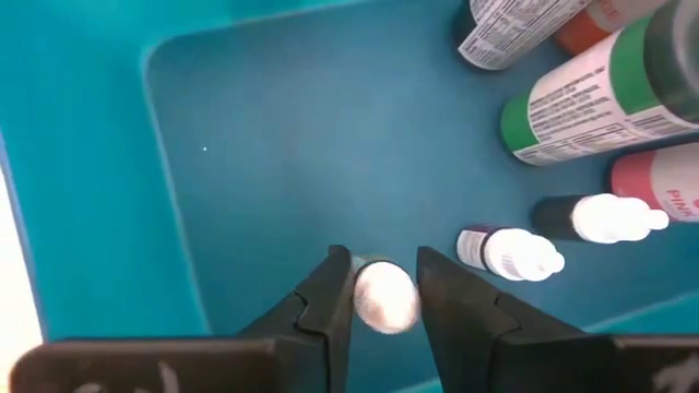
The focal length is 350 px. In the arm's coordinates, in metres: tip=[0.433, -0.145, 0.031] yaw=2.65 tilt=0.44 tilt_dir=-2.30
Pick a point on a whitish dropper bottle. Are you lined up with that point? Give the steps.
Whitish dropper bottle: pixel (384, 299)
Spot straight below the gripper: (384, 258)
Offset right in the picture ≈ -0.003 m
Offset up in the picture ≈ -0.009 m
Picture right, in the arm's axes = (cos(yaw), sin(yaw)) = (cos(2.65), sin(2.65)) = (-0.882, 0.472)
Picture up, in the arm's axes = (-sin(yaw), cos(yaw)) = (-0.472, -0.882)
Move = offset right × picture right + offset up × picture up = -0.003 × (-0.882, 0.472) + (-0.009) × (-0.472, -0.882) = (0.007, 0.007) m
New position = tip + move = (0.433, -0.145) + (0.007, 0.007) = (0.440, -0.138) m
Distance to move = √(0.007² + 0.007²) = 0.010 m
Lined up (within 0.02 m)? 0.010 < 0.02, so yes
